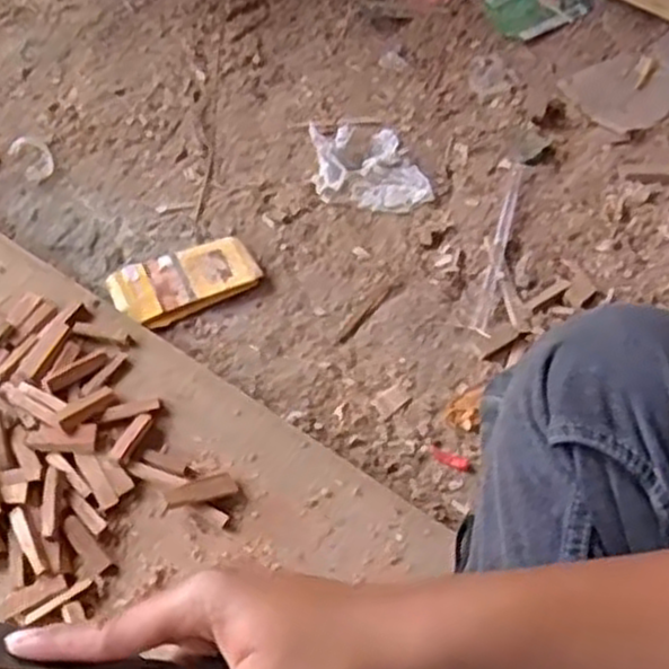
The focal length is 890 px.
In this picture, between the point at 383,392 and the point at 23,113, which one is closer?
the point at 383,392

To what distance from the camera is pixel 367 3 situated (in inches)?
38.22

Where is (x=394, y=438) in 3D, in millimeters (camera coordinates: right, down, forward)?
(47, 83, 706)

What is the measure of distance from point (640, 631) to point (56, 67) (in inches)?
31.21

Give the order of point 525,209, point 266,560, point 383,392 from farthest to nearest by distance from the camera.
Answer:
1. point 525,209
2. point 383,392
3. point 266,560

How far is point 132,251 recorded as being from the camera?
2.602 feet

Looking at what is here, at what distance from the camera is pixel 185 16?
94.5cm

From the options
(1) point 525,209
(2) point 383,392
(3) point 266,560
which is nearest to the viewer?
(3) point 266,560

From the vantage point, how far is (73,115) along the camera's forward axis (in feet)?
2.878

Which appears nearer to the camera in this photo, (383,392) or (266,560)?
(266,560)

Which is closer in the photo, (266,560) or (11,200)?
(266,560)

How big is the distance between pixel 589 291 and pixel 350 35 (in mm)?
385

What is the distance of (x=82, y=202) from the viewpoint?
826mm

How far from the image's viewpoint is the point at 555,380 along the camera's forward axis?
44.2 cm

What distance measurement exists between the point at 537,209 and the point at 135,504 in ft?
1.503

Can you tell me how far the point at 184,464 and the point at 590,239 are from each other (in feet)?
1.398

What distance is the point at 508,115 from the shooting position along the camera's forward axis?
2.877ft

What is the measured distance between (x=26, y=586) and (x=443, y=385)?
0.350 metres

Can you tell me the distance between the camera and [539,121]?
88.0 cm

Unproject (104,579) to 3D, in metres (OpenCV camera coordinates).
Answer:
(-0.157, 0.167, 0.602)

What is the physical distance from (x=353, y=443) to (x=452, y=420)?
8.2 centimetres

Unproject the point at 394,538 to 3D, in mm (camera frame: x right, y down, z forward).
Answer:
(42, 145, 626)

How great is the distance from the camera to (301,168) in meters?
0.846
